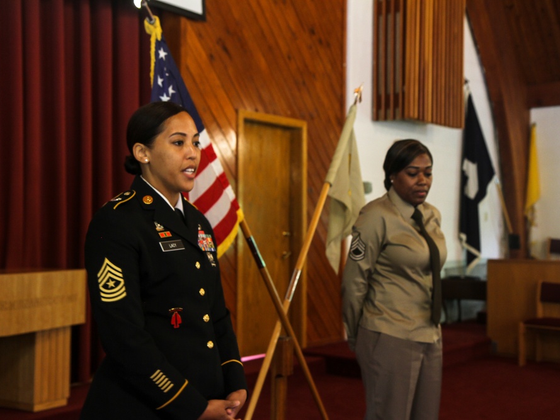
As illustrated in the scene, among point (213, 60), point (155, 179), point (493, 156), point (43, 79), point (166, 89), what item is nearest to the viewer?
point (155, 179)

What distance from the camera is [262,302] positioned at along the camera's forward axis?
637 cm

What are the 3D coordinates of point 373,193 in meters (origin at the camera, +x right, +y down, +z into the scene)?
(1.04, -0.18, 7.61)

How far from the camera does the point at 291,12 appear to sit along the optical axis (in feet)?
21.5

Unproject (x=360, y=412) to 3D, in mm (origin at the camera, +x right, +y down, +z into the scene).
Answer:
(584, 1480, 4965)

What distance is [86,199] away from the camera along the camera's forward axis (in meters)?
4.84

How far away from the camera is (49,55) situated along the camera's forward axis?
4750 millimetres

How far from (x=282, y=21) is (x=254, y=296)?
8.52 feet

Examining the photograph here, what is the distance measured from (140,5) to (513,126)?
8.52 metres

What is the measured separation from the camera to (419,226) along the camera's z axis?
2949 millimetres

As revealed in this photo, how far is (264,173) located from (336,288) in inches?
60.0

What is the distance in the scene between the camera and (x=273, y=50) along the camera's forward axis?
6.35 meters

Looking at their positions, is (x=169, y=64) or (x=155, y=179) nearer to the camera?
(x=155, y=179)

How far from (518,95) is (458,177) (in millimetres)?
2440

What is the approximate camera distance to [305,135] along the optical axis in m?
6.74

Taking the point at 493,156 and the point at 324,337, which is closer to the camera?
the point at 324,337

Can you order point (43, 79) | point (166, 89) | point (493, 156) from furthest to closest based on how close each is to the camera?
1. point (493, 156)
2. point (43, 79)
3. point (166, 89)

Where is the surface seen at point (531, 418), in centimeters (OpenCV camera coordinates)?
(182, 151, 491)

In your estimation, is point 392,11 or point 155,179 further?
point 392,11

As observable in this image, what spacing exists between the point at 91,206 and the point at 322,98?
9.63 ft

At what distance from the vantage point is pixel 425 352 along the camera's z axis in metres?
2.83

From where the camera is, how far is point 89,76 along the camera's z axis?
4879 millimetres

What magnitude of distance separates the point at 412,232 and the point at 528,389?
11.7ft
